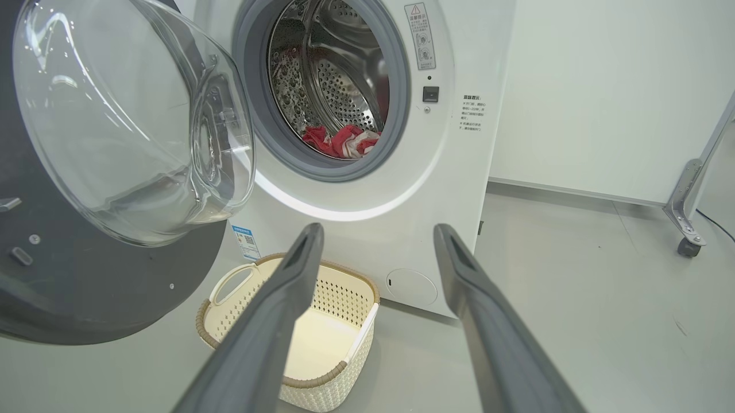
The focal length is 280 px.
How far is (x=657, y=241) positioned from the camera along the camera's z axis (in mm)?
768

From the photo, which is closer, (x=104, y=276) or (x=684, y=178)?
(x=104, y=276)

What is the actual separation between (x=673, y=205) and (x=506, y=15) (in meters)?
0.924

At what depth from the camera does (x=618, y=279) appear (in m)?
0.664

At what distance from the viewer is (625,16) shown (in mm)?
624

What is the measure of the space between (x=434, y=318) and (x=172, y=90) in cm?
57.0

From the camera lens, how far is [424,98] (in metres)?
0.377

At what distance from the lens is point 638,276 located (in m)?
0.668

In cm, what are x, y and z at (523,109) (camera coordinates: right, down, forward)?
(46.4, -28.1, 83.1)

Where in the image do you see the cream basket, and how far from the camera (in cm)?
(321, 378), 35.4 cm

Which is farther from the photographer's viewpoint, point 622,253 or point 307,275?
point 622,253

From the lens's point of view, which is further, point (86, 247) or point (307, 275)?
point (86, 247)

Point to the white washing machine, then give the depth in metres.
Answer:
[459, 167], 0.389 metres

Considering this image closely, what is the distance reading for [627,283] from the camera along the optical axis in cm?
65.5

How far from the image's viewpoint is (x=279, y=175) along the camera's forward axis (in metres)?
0.556

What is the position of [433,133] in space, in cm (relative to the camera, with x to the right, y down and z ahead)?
(9.3, -9.9, 39.6)

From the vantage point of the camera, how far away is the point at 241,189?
0.329 m

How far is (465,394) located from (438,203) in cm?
32.1

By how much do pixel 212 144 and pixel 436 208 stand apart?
0.311m
